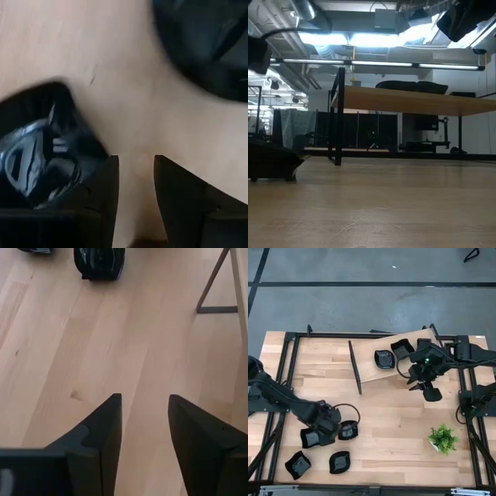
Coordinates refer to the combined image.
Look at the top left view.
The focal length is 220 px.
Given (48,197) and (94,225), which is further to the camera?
(48,197)

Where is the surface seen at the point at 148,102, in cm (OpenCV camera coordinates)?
(1.4, -1.2, 13.5)

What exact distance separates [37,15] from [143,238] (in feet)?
0.498

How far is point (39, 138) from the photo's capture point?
0.113 m

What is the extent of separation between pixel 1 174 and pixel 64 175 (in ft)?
0.109

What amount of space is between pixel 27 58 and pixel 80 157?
0.066 metres

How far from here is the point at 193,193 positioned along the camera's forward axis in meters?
0.070

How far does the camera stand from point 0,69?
12.7 centimetres

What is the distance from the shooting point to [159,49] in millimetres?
130

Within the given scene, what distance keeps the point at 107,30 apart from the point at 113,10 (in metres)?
0.011

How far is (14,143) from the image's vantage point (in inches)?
4.41

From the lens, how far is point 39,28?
124mm

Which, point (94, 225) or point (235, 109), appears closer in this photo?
point (94, 225)

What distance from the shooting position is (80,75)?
129mm

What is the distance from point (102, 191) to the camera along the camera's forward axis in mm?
70

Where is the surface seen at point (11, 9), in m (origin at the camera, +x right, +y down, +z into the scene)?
(-0.064, -0.065, 0.122)
